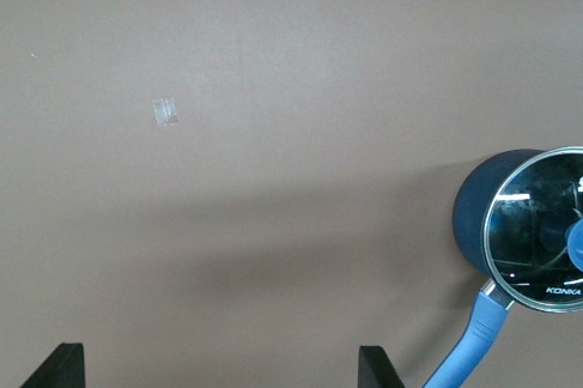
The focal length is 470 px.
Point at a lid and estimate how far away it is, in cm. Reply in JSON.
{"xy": [556, 226], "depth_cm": 45.8}
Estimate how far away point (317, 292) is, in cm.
55.3
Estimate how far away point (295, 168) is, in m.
0.535
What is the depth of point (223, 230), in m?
0.543
